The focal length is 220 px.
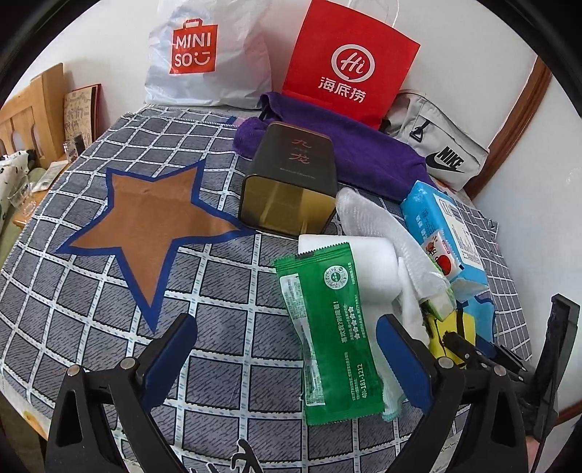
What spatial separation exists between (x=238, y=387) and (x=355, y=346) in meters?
0.084

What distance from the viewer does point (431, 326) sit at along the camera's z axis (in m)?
0.163

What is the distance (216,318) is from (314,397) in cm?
9.0

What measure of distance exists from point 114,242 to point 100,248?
0.016 meters

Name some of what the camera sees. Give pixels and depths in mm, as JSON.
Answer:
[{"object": "crinkly green sachet", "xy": [327, 328], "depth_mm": 139}]

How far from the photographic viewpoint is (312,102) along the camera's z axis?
384 millimetres

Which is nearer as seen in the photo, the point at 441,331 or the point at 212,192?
the point at 441,331

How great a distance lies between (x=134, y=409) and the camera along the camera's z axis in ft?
0.138

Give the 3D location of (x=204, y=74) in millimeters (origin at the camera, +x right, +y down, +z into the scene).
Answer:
(-136, -292, 261)

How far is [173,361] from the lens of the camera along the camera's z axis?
3.11 inches

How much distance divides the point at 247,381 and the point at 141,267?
121 mm

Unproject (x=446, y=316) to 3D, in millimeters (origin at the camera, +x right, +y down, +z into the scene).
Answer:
(141, 56, 156)

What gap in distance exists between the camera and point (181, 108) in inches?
12.22

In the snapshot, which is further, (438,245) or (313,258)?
(438,245)

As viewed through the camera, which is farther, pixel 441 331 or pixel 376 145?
pixel 376 145

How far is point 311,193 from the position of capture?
0.172 m

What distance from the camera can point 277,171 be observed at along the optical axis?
0.170 m

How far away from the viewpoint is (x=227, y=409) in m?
0.119
